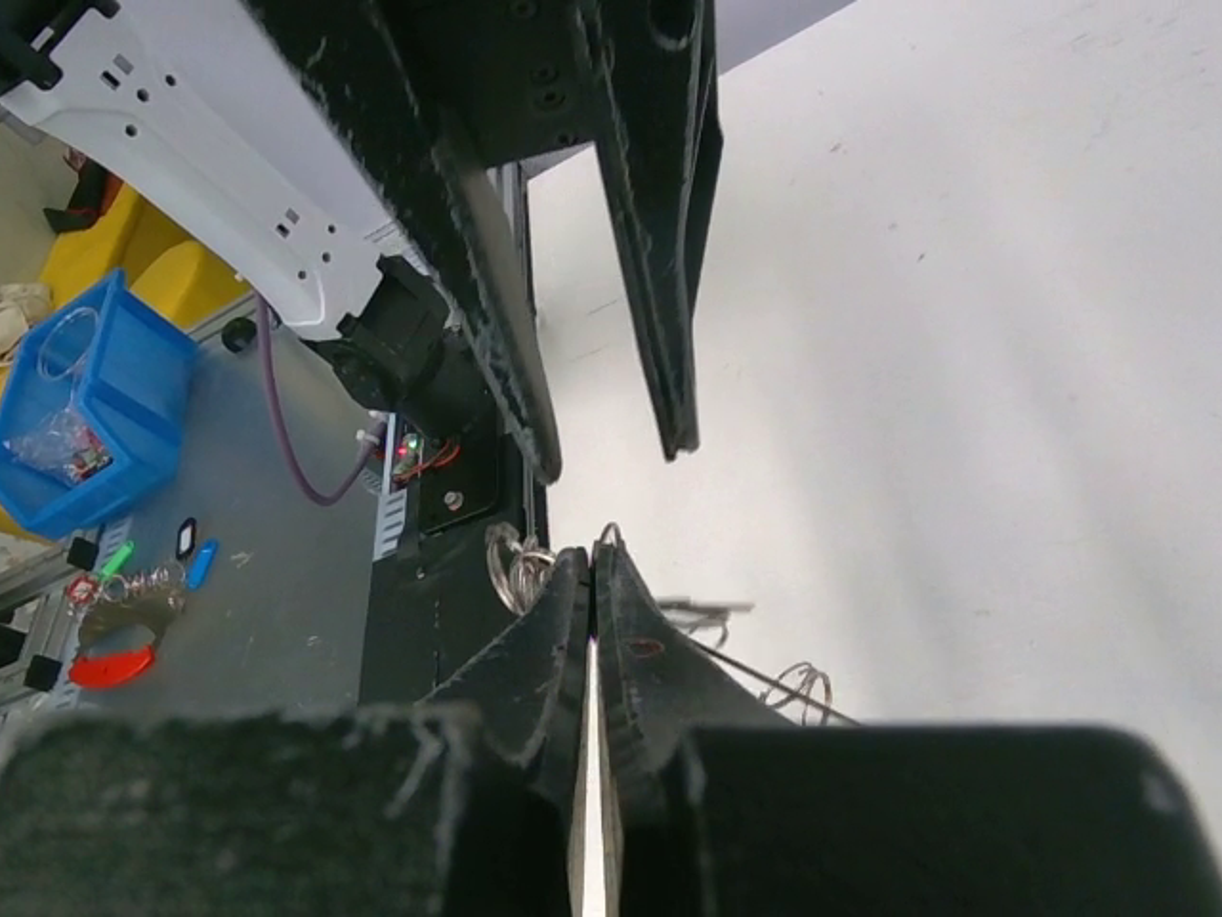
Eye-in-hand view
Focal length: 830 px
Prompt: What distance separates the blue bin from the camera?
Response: 76.8 centimetres

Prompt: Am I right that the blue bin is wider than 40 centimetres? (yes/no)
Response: no

